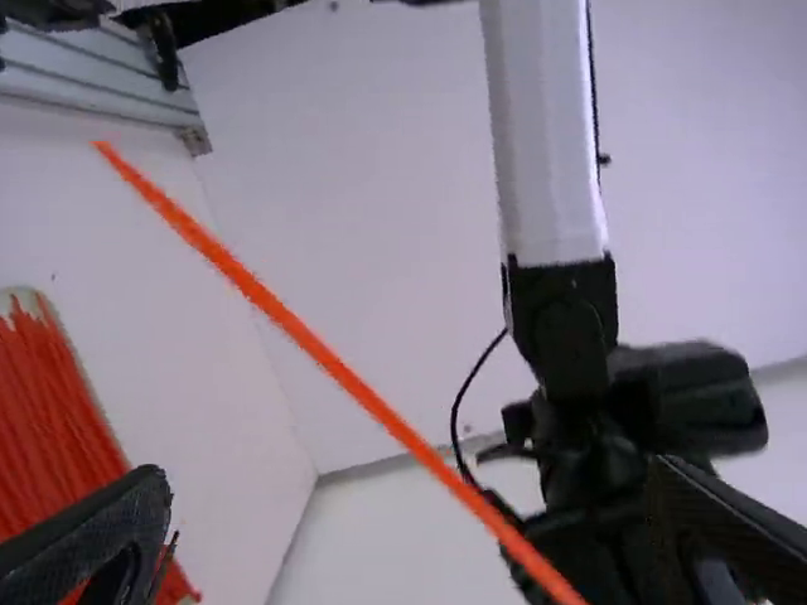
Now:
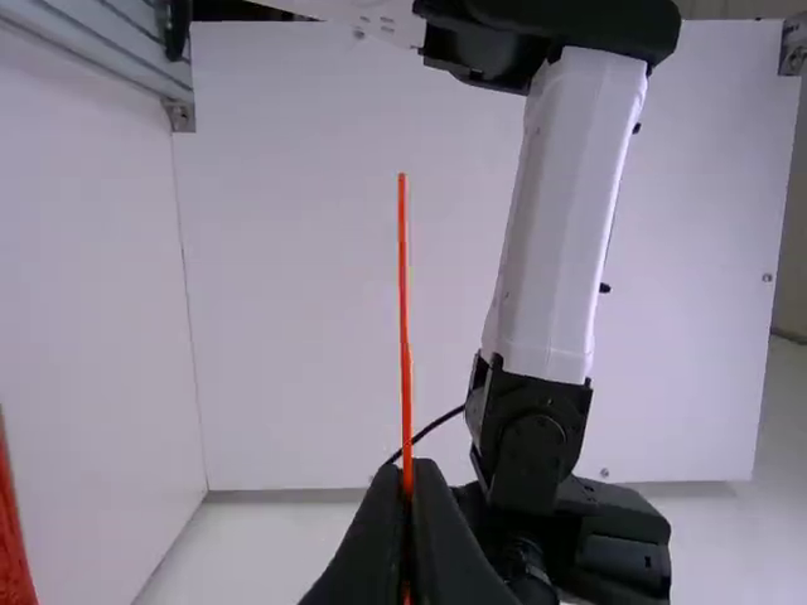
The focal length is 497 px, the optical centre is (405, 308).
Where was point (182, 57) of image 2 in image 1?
[179, 85]
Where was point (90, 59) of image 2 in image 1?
[99, 111]
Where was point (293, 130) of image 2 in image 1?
[298, 121]
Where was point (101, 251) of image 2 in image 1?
[159, 280]
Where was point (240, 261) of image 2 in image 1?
[286, 258]
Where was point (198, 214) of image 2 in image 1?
[237, 226]
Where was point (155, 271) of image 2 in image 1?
[213, 287]
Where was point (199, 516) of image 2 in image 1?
[315, 499]
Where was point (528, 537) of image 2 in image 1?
moved
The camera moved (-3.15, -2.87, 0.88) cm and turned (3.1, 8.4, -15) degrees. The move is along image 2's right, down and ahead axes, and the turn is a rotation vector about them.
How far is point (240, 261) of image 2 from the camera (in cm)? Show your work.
Match in image 1: (286, 258)
Lens distortion: small
With the camera's turn undone = (286, 258) rotated by (-3.1, -8.4, 15) degrees = (222, 243)
Shift in x = 222 - 240 = -18 px
Pixels from centre = 222 - 405 = -183 px
Depth = (focal length * move right - pixels from centre * move ahead) / shift = (497 * (-3.15) - (-183) * 0.88) / (-18) = (-1565.55 - (-161.04)) / (-18) = -1404.51 / (-18) = 78.0 cm
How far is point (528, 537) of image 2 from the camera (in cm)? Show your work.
Match in image 1: it moved, so can't triangulate
Depth by eye: about 28.1 cm
